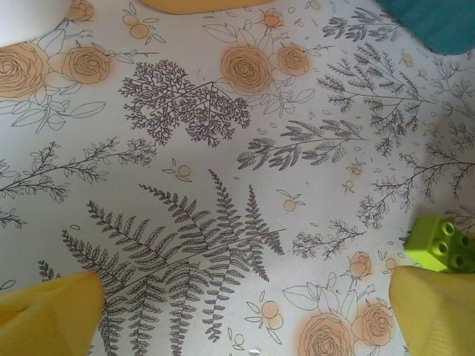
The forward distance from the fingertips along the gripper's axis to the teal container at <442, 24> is 0.210 m.
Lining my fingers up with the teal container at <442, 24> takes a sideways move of 0.171 m to the right.
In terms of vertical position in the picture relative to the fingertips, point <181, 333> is further down.
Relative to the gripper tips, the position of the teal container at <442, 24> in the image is higher.
